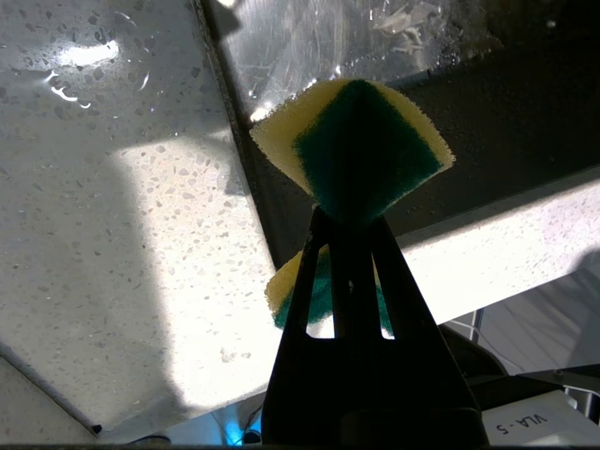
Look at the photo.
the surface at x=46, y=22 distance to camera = 0.142 metres
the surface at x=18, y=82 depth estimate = 0.150 metres
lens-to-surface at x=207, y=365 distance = 0.272 metres
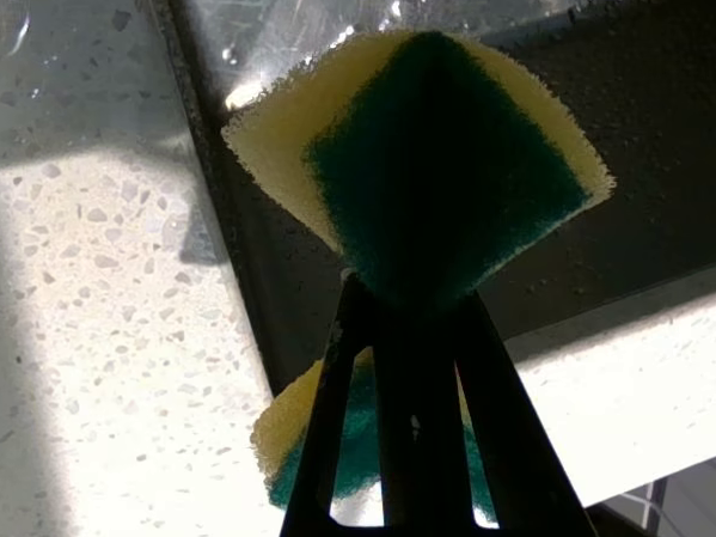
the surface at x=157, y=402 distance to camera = 0.216 metres
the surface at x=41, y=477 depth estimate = 0.219 metres
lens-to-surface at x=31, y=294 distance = 0.186 metres
